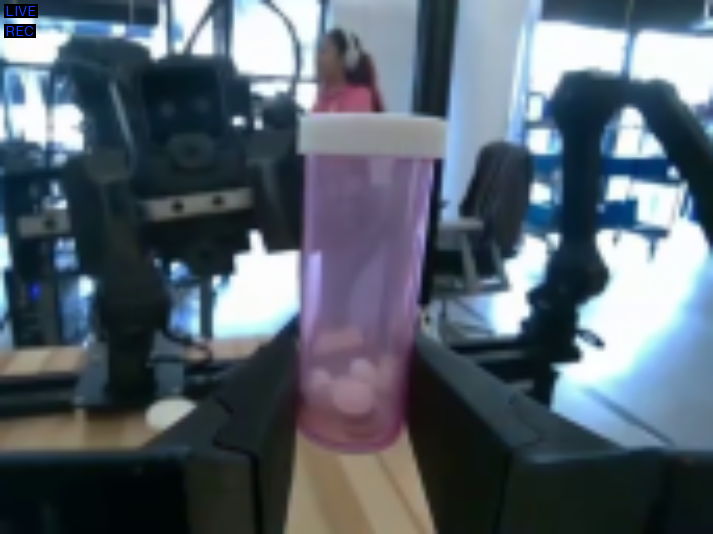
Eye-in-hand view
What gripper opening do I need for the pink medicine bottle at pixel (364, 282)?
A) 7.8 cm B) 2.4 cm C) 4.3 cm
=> B
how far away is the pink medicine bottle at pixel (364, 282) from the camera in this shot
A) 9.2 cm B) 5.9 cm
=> A
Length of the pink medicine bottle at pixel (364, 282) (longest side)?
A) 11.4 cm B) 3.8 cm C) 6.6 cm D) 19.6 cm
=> C
